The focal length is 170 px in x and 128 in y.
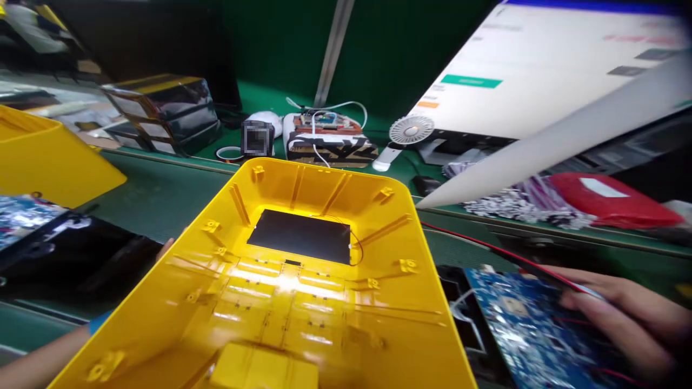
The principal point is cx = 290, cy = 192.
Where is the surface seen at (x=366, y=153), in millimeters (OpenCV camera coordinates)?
(207, -142, 462)

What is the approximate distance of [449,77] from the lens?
1.256 ft

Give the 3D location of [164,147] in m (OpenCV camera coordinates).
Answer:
(-0.340, -0.166, 0.463)

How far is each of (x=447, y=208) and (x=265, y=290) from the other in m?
0.49

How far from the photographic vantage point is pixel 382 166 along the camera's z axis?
0.52 metres

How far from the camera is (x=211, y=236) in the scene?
202mm

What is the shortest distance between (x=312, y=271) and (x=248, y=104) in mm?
791

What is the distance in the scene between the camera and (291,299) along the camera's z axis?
0.26 meters

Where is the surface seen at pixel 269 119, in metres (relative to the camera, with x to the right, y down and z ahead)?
(-0.067, -0.313, 0.546)

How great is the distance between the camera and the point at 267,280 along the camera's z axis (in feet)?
0.91

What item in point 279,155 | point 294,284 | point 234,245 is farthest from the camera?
point 279,155

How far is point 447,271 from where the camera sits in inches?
7.31

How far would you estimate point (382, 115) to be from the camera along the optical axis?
1.18 meters

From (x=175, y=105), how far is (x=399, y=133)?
1.786 ft

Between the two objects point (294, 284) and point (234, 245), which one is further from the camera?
point (234, 245)

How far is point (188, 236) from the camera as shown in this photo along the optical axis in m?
0.17

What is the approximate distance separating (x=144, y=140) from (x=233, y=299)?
547 mm

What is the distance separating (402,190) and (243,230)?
0.29 m

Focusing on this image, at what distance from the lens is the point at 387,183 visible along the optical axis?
0.25 meters

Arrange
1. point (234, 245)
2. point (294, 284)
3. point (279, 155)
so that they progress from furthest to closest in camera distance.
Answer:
point (279, 155) > point (234, 245) > point (294, 284)

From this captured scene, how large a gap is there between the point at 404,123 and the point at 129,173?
706mm

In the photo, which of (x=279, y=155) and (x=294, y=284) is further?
(x=279, y=155)
